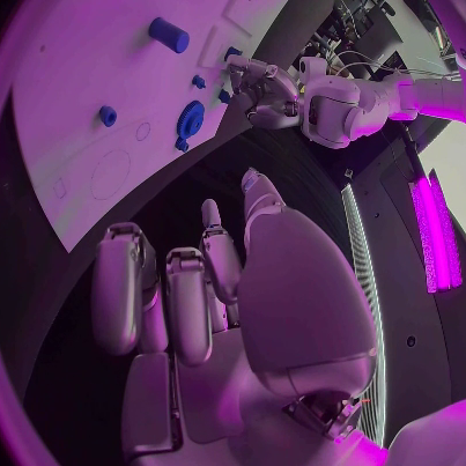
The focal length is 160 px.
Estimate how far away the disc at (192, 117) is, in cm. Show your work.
Physical size ~ 5.4 cm
Edges: (183, 136), (199, 103)
Apparent size = sqrt((199 - 183)**2 + (136 - 103)**2) = 37 px
Distance from the camera = focal length * physical size / apparent size = 160 * 5.4 / 37 = 23.4 cm
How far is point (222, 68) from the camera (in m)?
0.20
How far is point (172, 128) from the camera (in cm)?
21.5
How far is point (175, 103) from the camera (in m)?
0.18
